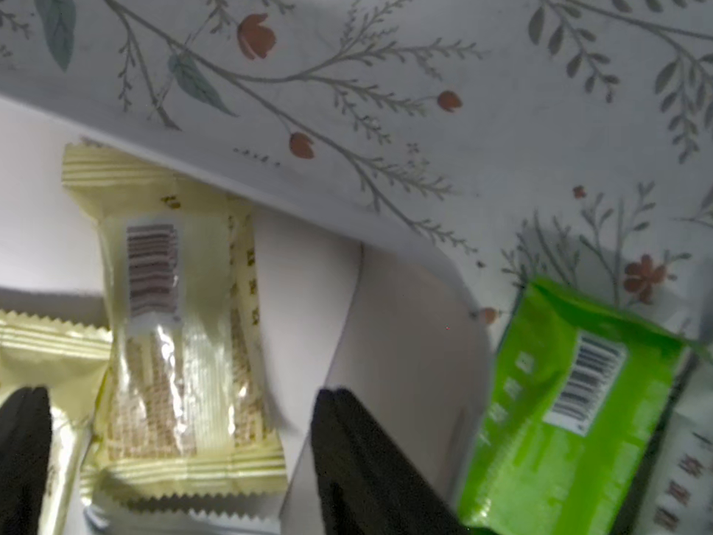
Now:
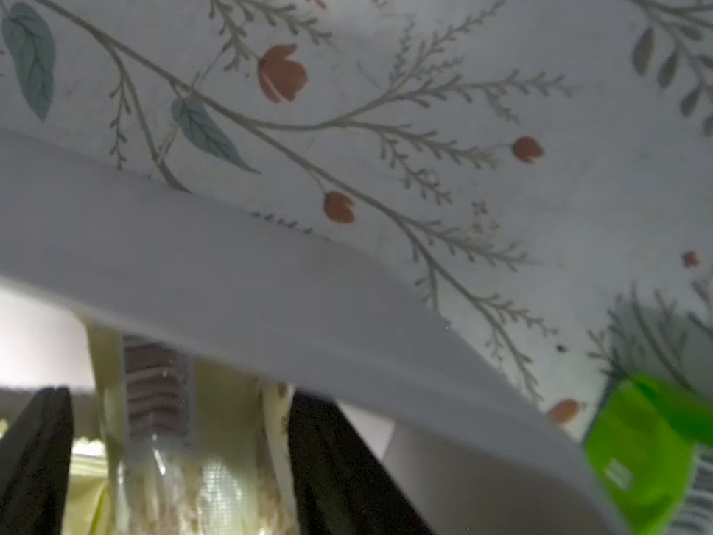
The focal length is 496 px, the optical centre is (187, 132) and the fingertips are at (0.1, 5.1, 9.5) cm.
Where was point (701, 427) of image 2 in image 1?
[585, 319]
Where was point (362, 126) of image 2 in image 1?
[320, 80]
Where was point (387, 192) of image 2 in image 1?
[340, 134]
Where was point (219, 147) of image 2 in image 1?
[205, 94]
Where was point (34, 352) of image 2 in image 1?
[52, 259]
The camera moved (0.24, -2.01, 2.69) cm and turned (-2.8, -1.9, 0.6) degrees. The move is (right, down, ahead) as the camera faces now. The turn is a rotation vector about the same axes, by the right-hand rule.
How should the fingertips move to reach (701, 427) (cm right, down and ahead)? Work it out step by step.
Match in image 1: (585, 319)
Lens distortion: small
Without the rotation = (585, 319) rotated by (2.8, 1.9, -0.6) degrees = (607, 292)
Disparity in y = 292 - 427 = -135 px
Pixels from centre = 292 - 132 = 160 px
Depth = (focal length * move down - pixels from centre * move ahead) / disparity = (496 * (-2.01) - 160 * 2.69) / (-135) = (-996.96 - 430.4) / (-135) = -1427.36 / (-135) = 10.6 cm
Right of the camera ~ 11.0 cm
Down from the camera ~ 5.9 cm
Offset = (right, down, depth) - fingertips = (11.0, 5.9, 10.6) - (0.1, 5.1, 9.5) = (10.9, 0.8, 1.1) cm
Would the fingertips close on that exact spot? no
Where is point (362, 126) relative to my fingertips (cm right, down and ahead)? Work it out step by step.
Match in image 1: (320, 80)
Lens distortion: small
Without the rotation = (320, 80) rotated by (2.8, 1.9, -0.6) degrees = (338, 53)
Disparity in y = 53 - 126 = -73 px
Pixels from centre = 53 - 132 = -79 px
Depth = (focal length * move down - pixels from centre * move ahead) / disparity = (496 * (-2.01) - (-79) * 2.69) / (-73) = (-996.96 - (-212.51)) / (-73) = -784.45 / (-73) = 10.7 cm
Right of the camera = (x - centre x) * depth / focal length = (362 - 187) * 10.7 / 496 = 3.8 cm
Down from the camera = (y - centre y) * depth / focal length = (126 - 132) * 10.7 / 496 = -0.1 cm
Offset = (right, down, depth) - fingertips = (3.8, -0.1, 10.7) - (0.1, 5.1, 9.5) = (3.7, -5.2, 1.2) cm
Would the fingertips close on that exact spot? no
